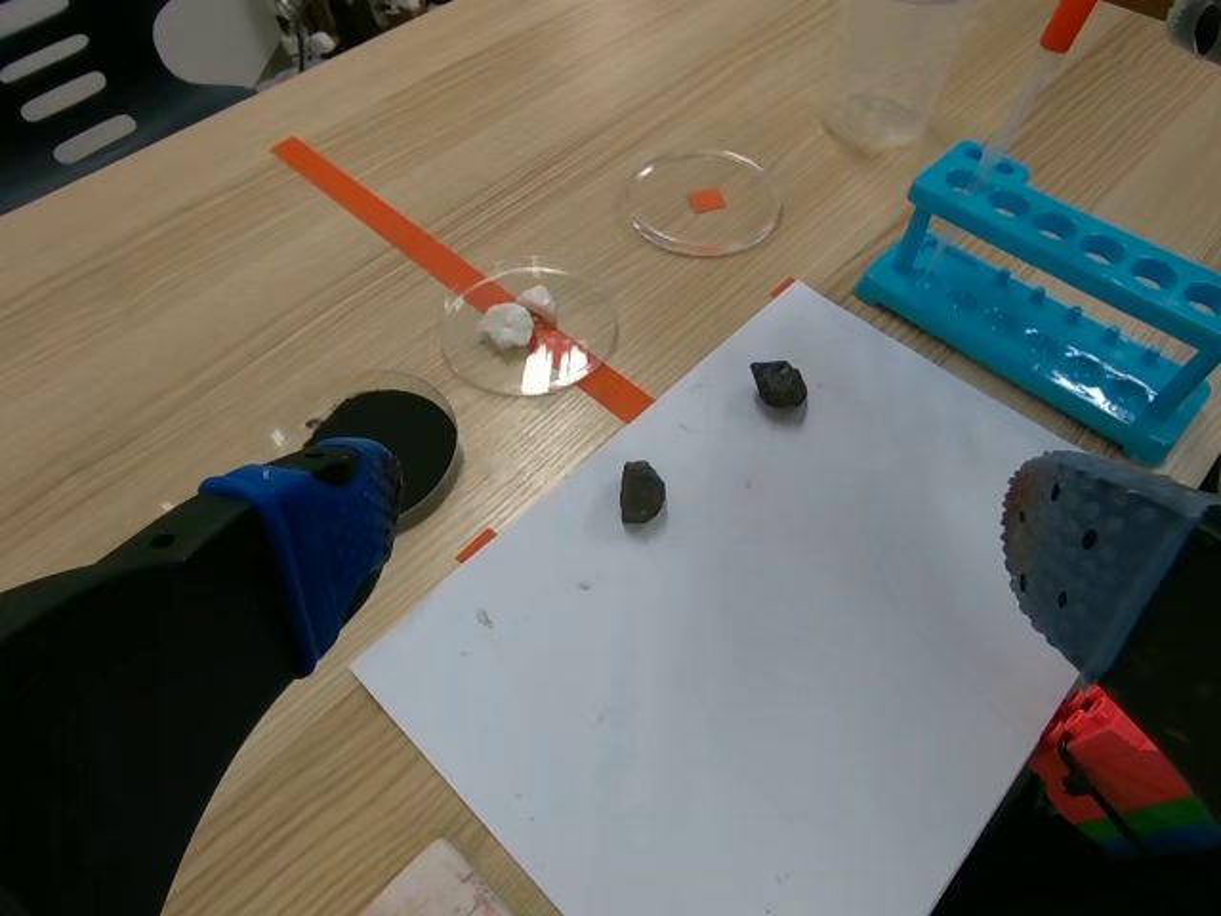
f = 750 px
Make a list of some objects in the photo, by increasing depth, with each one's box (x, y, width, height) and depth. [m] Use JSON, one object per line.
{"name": "red plastic block", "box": [1030, 687, 164, 137], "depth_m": 0.247}
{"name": "white paper sheet", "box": [355, 284, 719, 632], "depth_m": 0.295}
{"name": "black rock", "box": [620, 460, 46, 65], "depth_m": 0.317}
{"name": "blue test tube rack", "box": [857, 141, 364, 325], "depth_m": 0.345}
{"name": "black rock", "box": [750, 361, 57, 47], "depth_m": 0.347}
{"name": "white chunk", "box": [479, 303, 55, 46], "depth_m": 0.374}
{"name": "white chunk", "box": [519, 284, 38, 39], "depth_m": 0.385}
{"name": "clear glass dish", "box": [441, 260, 177, 137], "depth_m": 0.392}
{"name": "clear plastic cup", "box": [824, 0, 153, 151], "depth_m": 0.424}
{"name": "clear glass dish", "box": [626, 149, 156, 109], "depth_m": 0.443}
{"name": "black chair", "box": [0, 0, 254, 214], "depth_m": 0.927}

